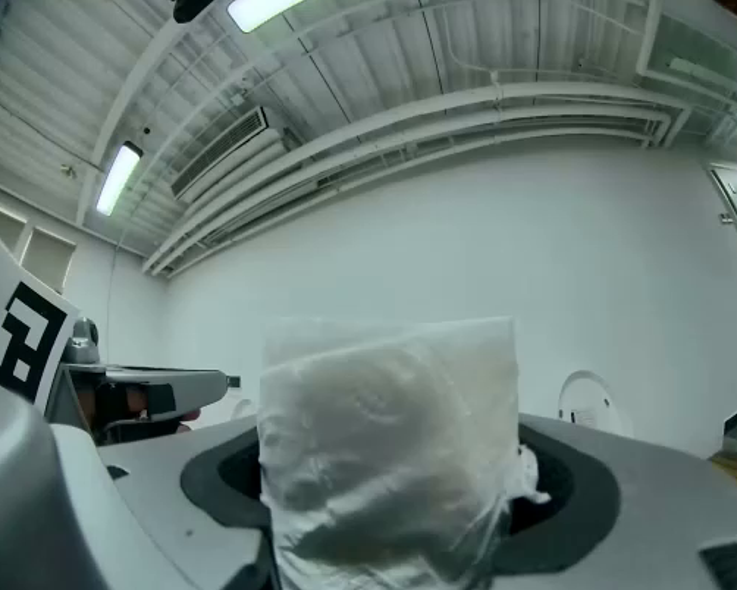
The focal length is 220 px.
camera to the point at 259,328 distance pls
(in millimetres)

1892 millimetres

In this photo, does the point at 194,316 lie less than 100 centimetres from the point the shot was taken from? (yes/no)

No

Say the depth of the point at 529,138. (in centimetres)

132.9 centimetres

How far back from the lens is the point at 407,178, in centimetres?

167.8 centimetres

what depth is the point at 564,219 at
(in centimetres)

109.3 centimetres

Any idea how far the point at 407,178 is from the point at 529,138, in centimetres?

109.6 centimetres

